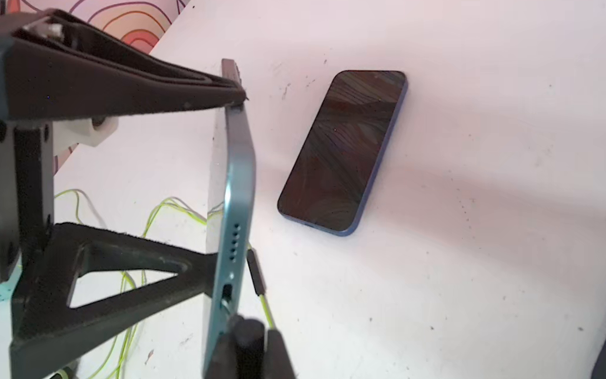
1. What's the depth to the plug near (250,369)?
Roughly 9.1 centimetres
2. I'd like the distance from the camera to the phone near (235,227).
Roughly 11.1 centimetres
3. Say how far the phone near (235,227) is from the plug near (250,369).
Roughly 3.4 centimetres
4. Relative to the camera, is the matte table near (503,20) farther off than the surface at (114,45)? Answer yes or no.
Yes
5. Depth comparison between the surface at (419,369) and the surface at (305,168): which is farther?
The surface at (305,168)
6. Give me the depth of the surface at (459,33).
Roughly 36.5 centimetres
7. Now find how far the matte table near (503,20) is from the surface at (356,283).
Roughly 24.9 centimetres
